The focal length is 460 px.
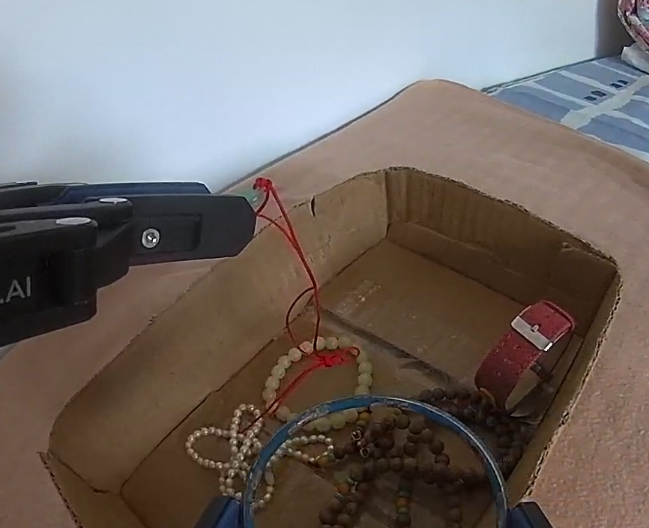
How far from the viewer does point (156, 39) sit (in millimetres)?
334

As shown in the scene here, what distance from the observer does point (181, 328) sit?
22.5 cm

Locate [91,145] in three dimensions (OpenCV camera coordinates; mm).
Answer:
(-188, -107, 336)

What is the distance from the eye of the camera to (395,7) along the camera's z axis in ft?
1.569

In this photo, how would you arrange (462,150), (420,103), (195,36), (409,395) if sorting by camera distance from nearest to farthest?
(409,395) → (195,36) → (462,150) → (420,103)

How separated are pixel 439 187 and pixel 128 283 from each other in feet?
0.781

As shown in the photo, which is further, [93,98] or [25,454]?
[93,98]

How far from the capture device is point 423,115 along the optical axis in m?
0.496

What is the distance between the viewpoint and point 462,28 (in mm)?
566

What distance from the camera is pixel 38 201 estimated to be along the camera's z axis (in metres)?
0.124

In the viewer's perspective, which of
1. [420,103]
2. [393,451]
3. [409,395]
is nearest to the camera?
[393,451]

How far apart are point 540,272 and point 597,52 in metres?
0.963

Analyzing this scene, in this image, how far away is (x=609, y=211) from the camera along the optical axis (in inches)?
13.67

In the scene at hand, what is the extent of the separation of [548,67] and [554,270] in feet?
2.328

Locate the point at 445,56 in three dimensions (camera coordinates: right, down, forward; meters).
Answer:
(0.152, -0.291, 0.571)

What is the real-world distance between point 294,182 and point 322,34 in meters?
0.170

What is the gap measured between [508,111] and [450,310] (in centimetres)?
34.4

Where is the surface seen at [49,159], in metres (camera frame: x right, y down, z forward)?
(-0.215, -0.096, 0.315)

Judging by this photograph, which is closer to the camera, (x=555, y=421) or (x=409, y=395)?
(x=555, y=421)

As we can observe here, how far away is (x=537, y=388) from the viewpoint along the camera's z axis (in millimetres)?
215

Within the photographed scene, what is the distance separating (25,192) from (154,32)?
268mm

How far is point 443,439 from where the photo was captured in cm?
20.3

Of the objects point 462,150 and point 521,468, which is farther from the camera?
point 462,150
